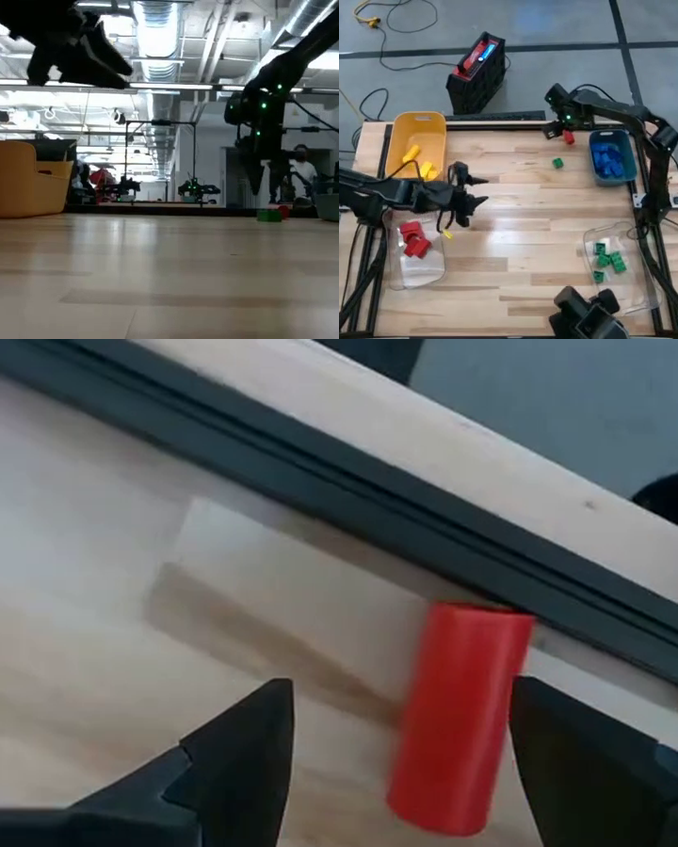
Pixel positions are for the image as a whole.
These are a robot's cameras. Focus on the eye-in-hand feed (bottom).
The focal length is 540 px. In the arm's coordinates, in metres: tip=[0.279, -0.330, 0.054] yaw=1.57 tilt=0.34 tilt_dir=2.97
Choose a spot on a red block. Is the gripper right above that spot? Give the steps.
Red block: at (458, 718)
Spot straight below the gripper: (370, 668)
Gap right in the picture: about 0.021 m
Gap up in the picture: about -0.010 m
Picture right, in the arm's axes = (cos(yaw), sin(yaw)) = (cos(1.57), sin(1.57)) = (0.001, 1.000)
Picture up, in the arm's axes = (-sin(yaw), cos(yaw)) = (-1.000, 0.001)
Move = gap right * picture right + gap up * picture up = 0.021 * (0.001, 1.000) + (-0.010) * (-1.000, 0.001) = (0.010, 0.021) m
Target = tip + move = (0.279, -0.330) + (0.010, 0.021) = (0.289, -0.309) m
Distance to move = sqrt(0.010^2 + 0.021^2) = 0.023 m
Lined up (within 0.02 m)? 0.023 >= 0.02, so no
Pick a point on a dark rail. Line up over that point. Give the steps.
Dark rail: at (358, 487)
Spot straight below the gripper: (370, 668)
Gap right in the picture: about -0.005 m
Gap up in the picture: about 0.052 m
Picture right, in the arm's axes = (cos(yaw), sin(yaw)) = (cos(1.57), sin(1.57)) = (0.001, 1.000)
Picture up, in the arm's axes = (-sin(yaw), cos(yaw)) = (-1.000, 0.001)
Move = gap right * picture right + gap up * picture up = -0.005 * (0.001, 1.000) + 0.052 * (-1.000, 0.001) = (-0.052, -0.005) m
Target = tip + move = (0.279, -0.330) + (-0.052, -0.005) = (0.227, -0.335) m
Distance to move = sqrt((-0.052)^2 + (-0.005)^2) = 0.052 m
Lined up to begin with (within 0.02 m)? 0.052 >= 0.02, so no
